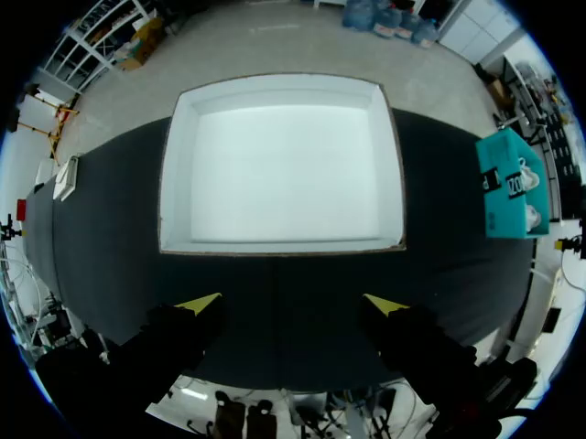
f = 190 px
Quick check: how far is the white box at [285, 165] from point [237, 219]?
About 0.134 metres
Give the depth of point [231, 294] relative to the camera.
About 0.351 metres
what depth is point [237, 219] at
About 0.349 metres
What distance separates the white box at [285, 165] from the camera?
About 0.349 metres
Camera-to-point [314, 246] range?
About 0.312 metres
